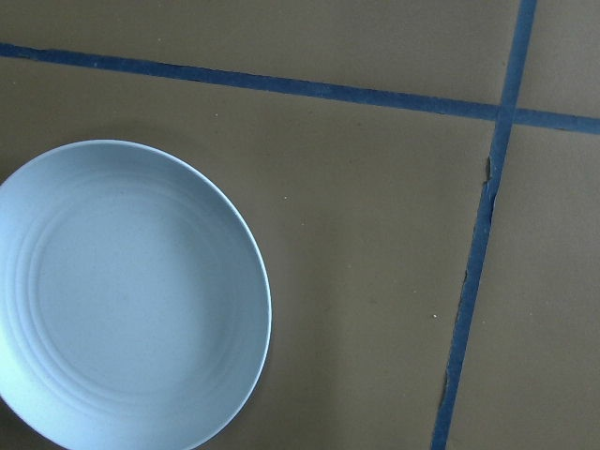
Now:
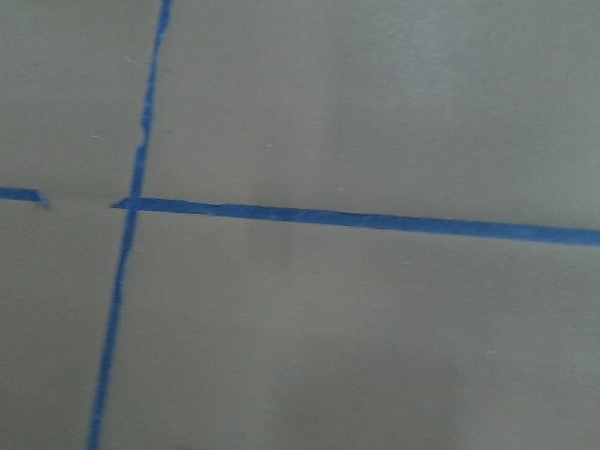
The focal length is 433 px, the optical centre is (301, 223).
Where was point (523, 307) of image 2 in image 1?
[320, 162]
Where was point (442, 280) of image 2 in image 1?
[253, 135]
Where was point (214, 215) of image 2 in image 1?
[44, 61]
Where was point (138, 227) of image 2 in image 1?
out of view
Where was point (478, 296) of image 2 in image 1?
[283, 150]
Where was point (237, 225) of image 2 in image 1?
[67, 73]
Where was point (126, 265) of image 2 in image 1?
out of view
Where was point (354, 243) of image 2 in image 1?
[177, 95]
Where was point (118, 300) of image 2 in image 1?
out of view
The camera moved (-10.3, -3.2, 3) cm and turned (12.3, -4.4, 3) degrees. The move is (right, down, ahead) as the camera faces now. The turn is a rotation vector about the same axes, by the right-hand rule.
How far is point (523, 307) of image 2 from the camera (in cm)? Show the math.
Same point in image 1: (320, 162)
Lens distortion: small
With the camera's turn undone = (320, 162) rotated by (-12.3, 4.4, -3) degrees = (353, 254)
Shift in x = 353 - 523 = -170 px
Pixels from centre = 353 - 301 = 52 px
Depth = (focal length · move right - pixels from centre · move ahead) / shift = (433 · (-10.3) - 52 · 3) / (-170) = (-4459.9 - 156) / (-170) = -4615.9 / (-170) = 27.2 cm
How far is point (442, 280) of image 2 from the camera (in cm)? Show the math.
Same point in image 1: (253, 135)
Lens distortion: small
With the camera's turn undone = (253, 135) rotated by (-12.3, 4.4, -3) degrees = (285, 231)
Shift in x = 285 - 442 = -157 px
Pixels from centre = 285 - 301 = -16 px
Depth = (focal length · move right - pixels from centre · move ahead) / shift = (433 · (-10.3) - (-16) · 3) / (-157) = (-4459.9 - (-48)) / (-157) = -4411.9 / (-157) = 28.1 cm
